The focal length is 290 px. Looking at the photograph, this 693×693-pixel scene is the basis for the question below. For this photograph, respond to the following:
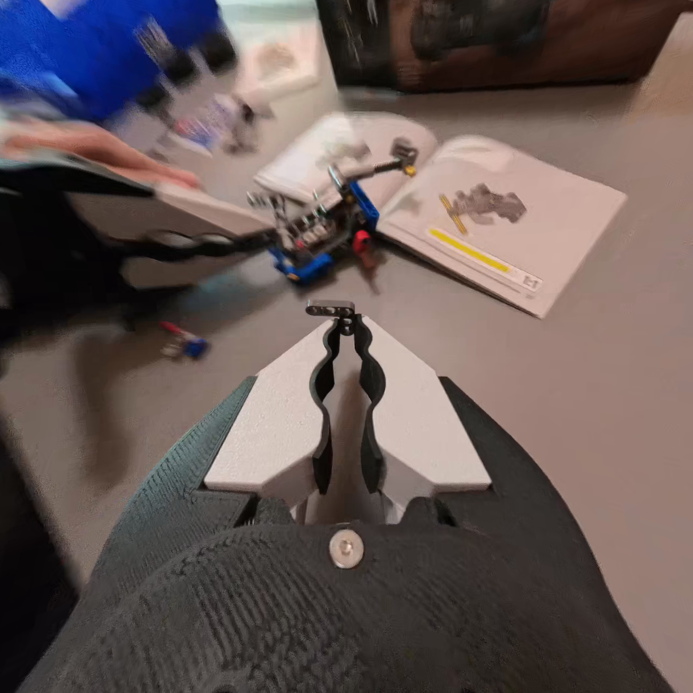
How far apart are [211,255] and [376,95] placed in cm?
24.6

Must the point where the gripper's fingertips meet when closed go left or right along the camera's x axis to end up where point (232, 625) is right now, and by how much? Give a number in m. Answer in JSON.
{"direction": "left", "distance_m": 0.016}

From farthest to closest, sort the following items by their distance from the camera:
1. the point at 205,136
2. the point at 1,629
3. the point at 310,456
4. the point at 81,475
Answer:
1. the point at 205,136
2. the point at 81,475
3. the point at 1,629
4. the point at 310,456

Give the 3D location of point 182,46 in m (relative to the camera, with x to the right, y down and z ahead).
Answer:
(-0.255, -0.464, 0.451)

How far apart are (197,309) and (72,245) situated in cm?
8.1

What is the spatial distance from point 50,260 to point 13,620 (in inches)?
7.60

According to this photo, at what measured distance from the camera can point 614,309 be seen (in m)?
0.155

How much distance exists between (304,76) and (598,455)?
44.5cm

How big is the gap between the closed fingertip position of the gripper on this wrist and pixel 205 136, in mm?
340

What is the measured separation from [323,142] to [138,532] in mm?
312

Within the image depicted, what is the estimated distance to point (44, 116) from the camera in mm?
511

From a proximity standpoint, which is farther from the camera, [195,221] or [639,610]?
[195,221]

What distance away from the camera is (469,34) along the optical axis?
0.224 meters

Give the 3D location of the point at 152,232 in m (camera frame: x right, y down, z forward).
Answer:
(-0.112, -0.066, 0.168)

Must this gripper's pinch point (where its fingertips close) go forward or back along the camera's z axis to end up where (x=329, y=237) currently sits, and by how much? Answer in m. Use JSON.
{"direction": "forward", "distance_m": 0.046}

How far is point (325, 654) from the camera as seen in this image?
39mm

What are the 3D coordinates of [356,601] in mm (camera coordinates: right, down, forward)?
(1, 38, 44)

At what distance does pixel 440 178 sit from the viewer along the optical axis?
20.7cm

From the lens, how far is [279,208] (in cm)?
19.4

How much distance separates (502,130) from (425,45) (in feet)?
0.320

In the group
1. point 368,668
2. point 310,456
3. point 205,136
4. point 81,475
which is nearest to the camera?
point 368,668

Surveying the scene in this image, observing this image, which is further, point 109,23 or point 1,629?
point 109,23

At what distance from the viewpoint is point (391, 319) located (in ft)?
0.613

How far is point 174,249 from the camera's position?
190 mm

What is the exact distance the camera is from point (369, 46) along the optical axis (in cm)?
25.7

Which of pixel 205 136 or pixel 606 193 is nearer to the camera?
pixel 606 193

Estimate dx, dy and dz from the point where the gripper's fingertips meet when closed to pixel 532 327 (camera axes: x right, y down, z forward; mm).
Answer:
(104, 4, 10)
